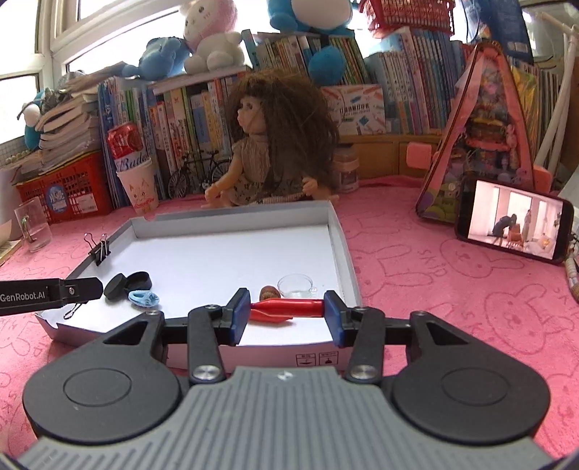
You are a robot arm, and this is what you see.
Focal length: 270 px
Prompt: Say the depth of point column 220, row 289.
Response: ~0.254 m

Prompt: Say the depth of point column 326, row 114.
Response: ~0.368 m

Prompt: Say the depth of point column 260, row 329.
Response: ~0.205 m

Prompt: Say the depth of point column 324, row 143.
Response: ~0.380 m

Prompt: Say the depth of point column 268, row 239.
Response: ~0.331 m

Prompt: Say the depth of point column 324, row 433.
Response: ~0.038 m

